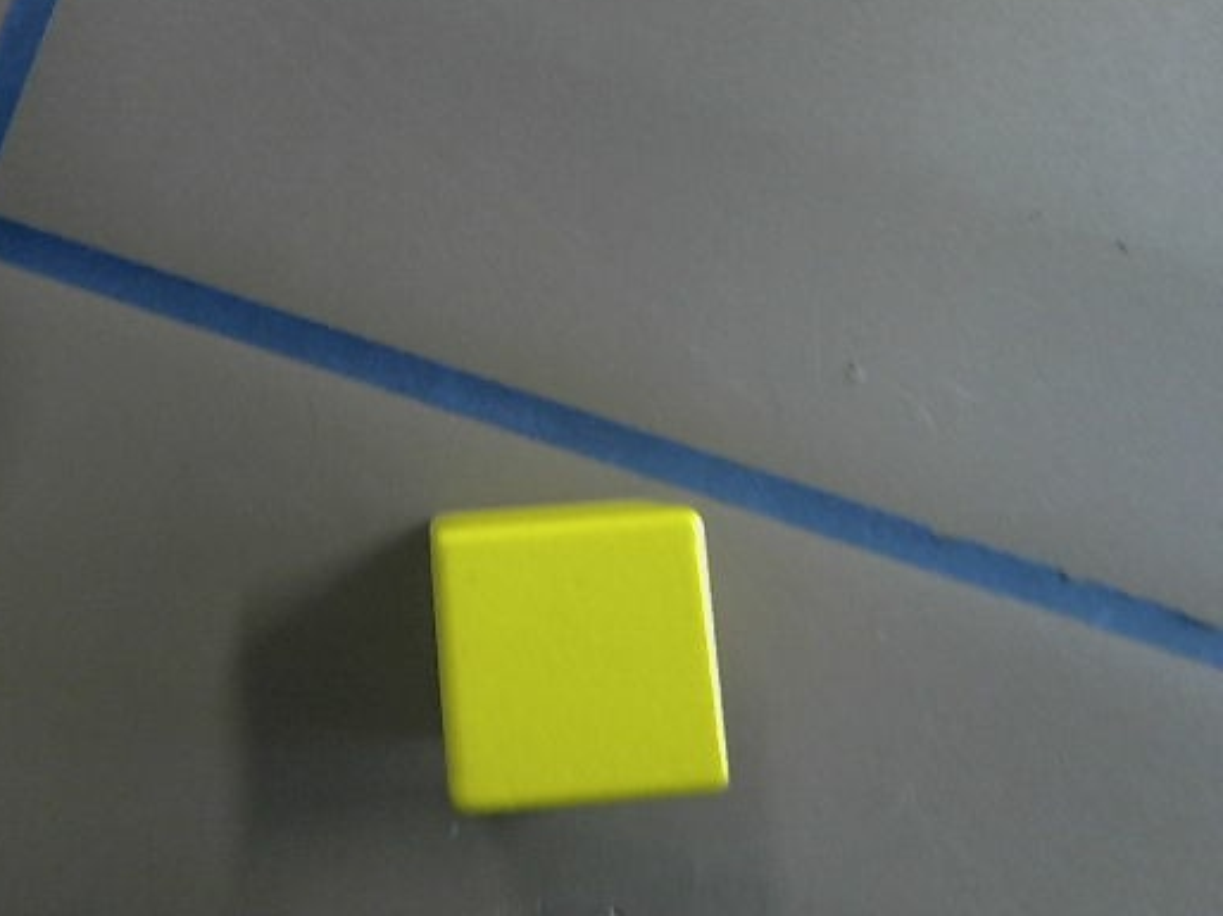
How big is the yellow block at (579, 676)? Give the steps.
True span ~ 5.1 cm
Endpoints: (565, 508), (590, 800)
Apparent span = sqrt((590 - 565)**2 + (800 - 508)**2) = 293 px
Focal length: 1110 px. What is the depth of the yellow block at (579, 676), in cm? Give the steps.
Distance from the camera = focal length * true span / apparent span = 1110 * 5.1 / 293 = 19.3 cm
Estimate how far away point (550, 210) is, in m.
0.253
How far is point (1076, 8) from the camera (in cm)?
26.2
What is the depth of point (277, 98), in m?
0.253
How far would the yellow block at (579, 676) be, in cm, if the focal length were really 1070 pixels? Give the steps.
Distance from the camera = focal length * true span / apparent span = 1070 * 5.1 / 293 = 18.6 cm
